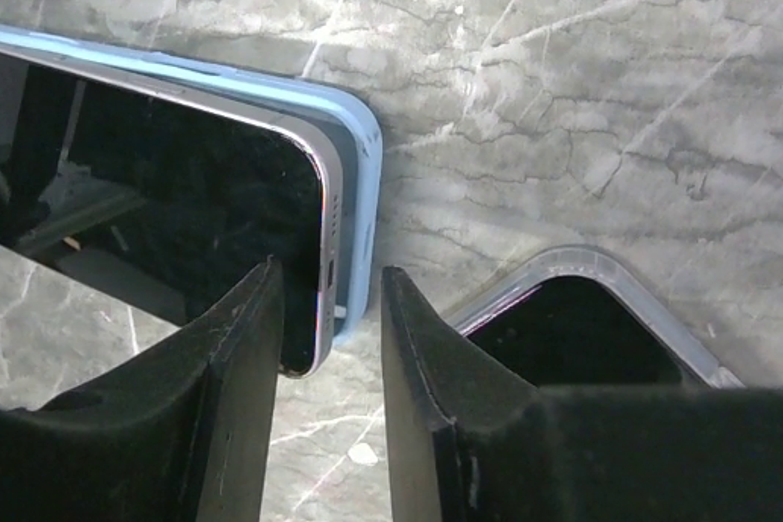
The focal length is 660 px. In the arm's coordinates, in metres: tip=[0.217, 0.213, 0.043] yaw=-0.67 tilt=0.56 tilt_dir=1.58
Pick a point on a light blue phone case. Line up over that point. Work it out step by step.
Light blue phone case: pixel (304, 99)
Spot straight below the gripper: (355, 243)
Error right in the picture: about -0.016 m
Error up in the picture: about 0.033 m
Picture right, in the arm's axes = (cos(yaw), sin(yaw)) = (cos(-0.67), sin(-0.67)) = (0.784, -0.621)
Picture up, in the arm's axes = (-sin(yaw), cos(yaw)) = (0.621, 0.784)
Move = error right * picture right + error up * picture up = -0.016 * (0.784, -0.621) + 0.033 * (0.621, 0.784) = (0.008, 0.036) m
Goal = tip + move = (0.217, 0.213) + (0.008, 0.036) = (0.225, 0.249) m
Length of the move = sqrt(0.008^2 + 0.036^2) = 0.037 m
Already lined up (within 0.02 m)? 0.037 >= 0.02, so no
